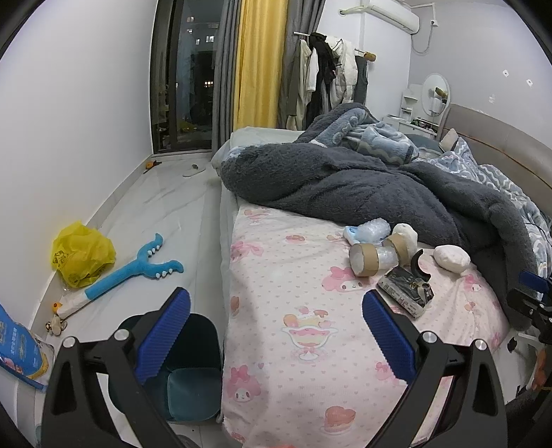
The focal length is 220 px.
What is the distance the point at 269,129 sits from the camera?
1.248 m

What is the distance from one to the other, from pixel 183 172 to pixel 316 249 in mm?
1782

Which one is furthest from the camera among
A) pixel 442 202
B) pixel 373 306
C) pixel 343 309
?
pixel 442 202

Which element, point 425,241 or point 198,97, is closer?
point 425,241

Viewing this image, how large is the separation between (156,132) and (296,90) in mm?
1574

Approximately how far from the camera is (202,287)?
2.549ft

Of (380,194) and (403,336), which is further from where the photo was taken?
(380,194)

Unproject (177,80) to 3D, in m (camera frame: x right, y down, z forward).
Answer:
(-1.055, -1.547, 1.773)

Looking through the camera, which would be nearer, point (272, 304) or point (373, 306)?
point (373, 306)

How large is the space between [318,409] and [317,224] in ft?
0.970

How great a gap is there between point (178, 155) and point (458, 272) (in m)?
2.412

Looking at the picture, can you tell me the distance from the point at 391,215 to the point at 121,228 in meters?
1.316

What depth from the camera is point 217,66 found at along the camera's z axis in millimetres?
1497

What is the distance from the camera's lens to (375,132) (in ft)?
2.106

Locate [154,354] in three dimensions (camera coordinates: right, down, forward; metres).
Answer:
(-0.047, 0.051, 0.063)

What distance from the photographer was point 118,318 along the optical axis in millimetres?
587

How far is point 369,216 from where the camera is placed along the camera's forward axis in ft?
1.231

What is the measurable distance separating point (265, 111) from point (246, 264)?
1.939 meters

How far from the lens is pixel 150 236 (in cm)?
100.4

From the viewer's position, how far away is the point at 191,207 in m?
1.273

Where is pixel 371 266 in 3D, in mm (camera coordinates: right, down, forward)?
(118, 52, 246)

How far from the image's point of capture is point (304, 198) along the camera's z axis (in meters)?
0.392

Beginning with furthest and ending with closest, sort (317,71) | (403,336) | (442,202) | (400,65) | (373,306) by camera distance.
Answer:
(400,65) → (317,71) → (442,202) → (373,306) → (403,336)
